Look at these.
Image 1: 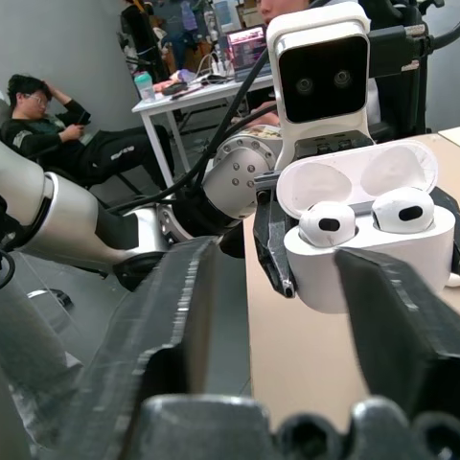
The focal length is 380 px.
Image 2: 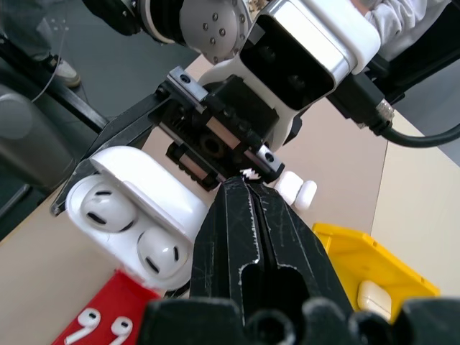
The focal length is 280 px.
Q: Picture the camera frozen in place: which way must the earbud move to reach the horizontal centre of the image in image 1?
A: left
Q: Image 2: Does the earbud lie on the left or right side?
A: left
